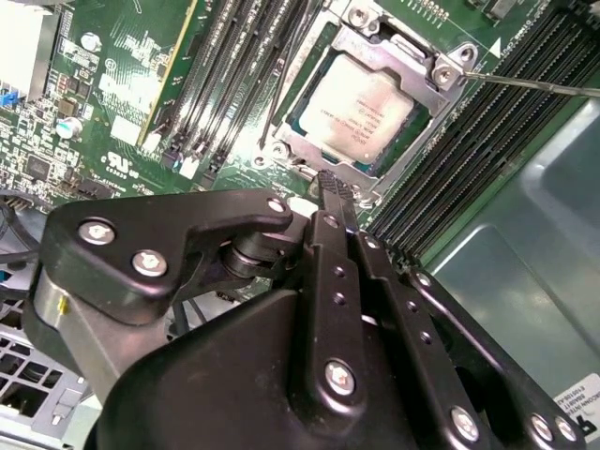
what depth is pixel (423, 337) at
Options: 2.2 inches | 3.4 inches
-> 3.4 inches
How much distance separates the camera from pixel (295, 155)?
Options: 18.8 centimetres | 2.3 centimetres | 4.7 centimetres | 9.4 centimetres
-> 18.8 centimetres
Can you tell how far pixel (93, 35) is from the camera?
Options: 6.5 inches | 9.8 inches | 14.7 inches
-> 6.5 inches
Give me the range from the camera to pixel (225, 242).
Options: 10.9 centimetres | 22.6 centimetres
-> 10.9 centimetres
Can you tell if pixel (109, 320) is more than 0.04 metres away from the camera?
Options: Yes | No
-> Yes
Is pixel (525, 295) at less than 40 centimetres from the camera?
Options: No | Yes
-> Yes
